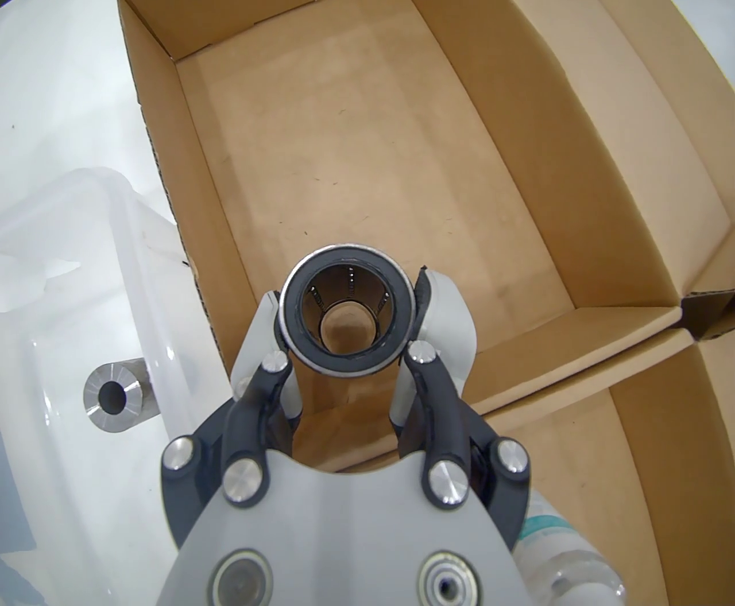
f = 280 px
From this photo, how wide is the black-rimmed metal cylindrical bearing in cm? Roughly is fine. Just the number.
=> 5
